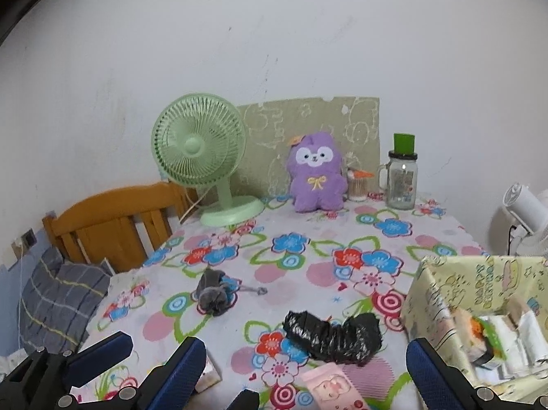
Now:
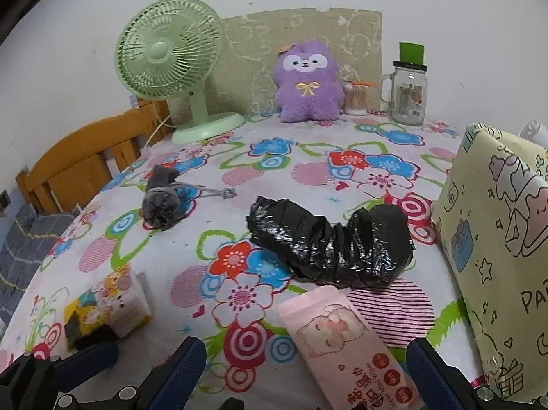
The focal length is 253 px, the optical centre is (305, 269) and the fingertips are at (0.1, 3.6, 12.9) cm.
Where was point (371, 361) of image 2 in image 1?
[353, 404]
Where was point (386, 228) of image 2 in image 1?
[365, 331]
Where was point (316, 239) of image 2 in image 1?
[324, 336]
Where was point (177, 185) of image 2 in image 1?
[224, 283]
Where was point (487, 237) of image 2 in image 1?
[424, 334]
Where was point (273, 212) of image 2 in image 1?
[299, 321]
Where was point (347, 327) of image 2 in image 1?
[341, 386]
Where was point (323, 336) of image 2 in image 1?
[327, 391]
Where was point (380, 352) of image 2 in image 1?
[358, 399]
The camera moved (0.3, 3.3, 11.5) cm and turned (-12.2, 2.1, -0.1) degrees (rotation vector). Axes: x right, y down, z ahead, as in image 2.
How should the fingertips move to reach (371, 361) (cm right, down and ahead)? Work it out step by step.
Same point in image 1: (353, 404)
Lens distortion: too large to triangulate
Depth by eye: about 11.7 cm
Right of the camera: about 3.3 cm
Down from the camera: about 4.6 cm
Offset = (right, down, depth) - fingertips = (3.3, 4.6, 11.7) - (0.1, 3.6, 12.9) = (3.2, 1.0, -1.2) cm
Between the fingers? maybe
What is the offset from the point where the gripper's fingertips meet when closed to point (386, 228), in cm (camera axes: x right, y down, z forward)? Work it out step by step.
Same point in image 1: (365, 331)
Lens distortion: too large to triangulate
Depth by eye: about 14.4 cm
Right of the camera: about 4.9 cm
Down from the camera: about -2.4 cm
Offset = (right, down, depth) - fingertips = (4.9, -2.4, 14.4) - (0.1, 3.6, 12.9) = (4.8, -6.0, 1.5) cm
Between the fingers? no
